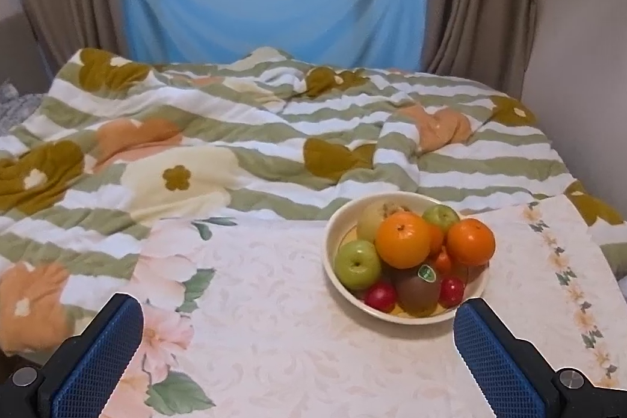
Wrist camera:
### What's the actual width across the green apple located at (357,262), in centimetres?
Approximately 5.5 centimetres.

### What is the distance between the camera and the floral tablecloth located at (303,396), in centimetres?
31.3 centimetres from the camera.

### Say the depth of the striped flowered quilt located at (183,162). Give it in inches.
Approximately 32.8 inches.

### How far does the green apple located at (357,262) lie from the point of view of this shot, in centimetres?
It's roughly 37.6 centimetres from the lens.

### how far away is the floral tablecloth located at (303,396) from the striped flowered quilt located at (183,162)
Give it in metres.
The distance is about 0.645 metres.

